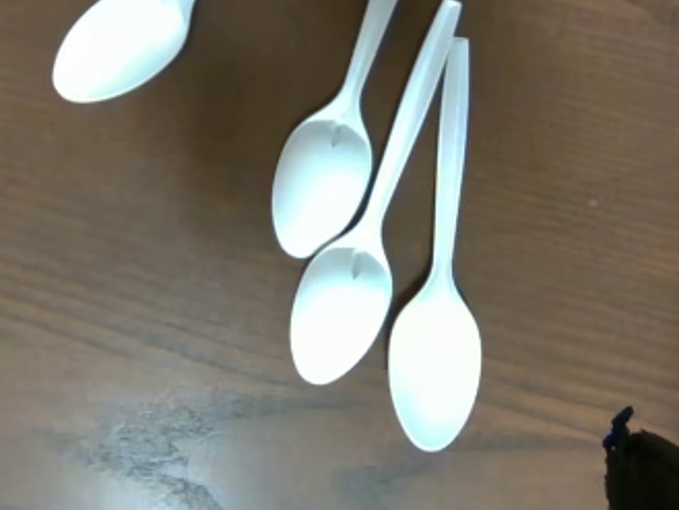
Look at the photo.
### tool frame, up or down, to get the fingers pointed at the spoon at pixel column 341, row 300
Down.

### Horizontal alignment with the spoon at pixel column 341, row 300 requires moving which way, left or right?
Right.

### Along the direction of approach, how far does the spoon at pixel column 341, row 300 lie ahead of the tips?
16.2 cm.

